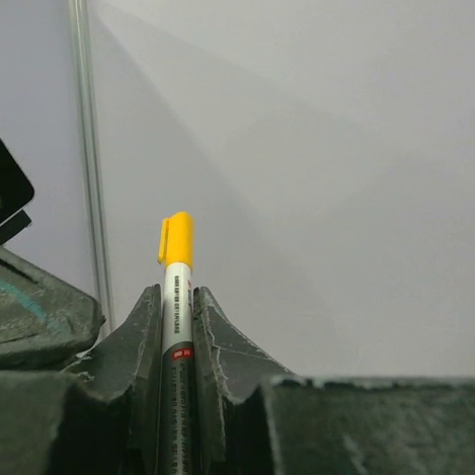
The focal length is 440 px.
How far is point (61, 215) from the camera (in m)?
0.95
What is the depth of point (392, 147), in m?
0.67
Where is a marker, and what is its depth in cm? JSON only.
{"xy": [177, 333], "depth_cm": 12.3}
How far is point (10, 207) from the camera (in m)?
0.23
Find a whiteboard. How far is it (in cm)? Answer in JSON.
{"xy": [374, 139], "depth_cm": 68.3}
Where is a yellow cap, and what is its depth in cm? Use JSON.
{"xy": [177, 225], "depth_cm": 18.9}
